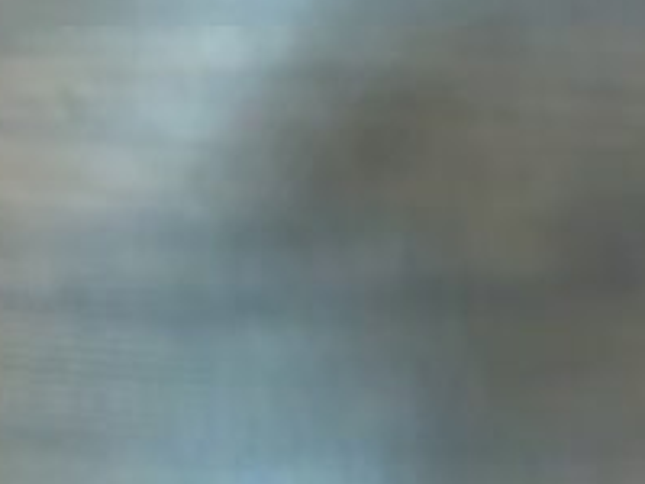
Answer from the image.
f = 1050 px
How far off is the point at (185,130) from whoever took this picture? 313 millimeters.
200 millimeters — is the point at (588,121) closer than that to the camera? No.
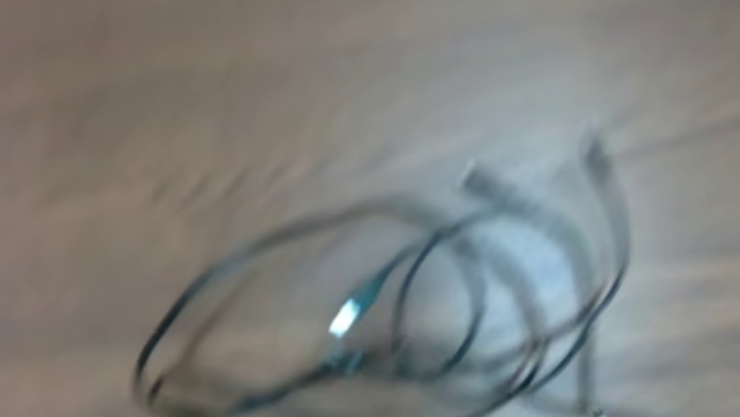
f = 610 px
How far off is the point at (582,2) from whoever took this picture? 479 millimeters.
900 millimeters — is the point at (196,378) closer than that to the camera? Yes.
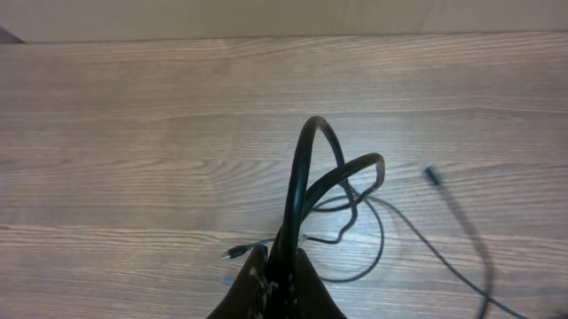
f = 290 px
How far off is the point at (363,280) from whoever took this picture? 454 millimeters.
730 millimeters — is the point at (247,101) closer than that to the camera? Yes.
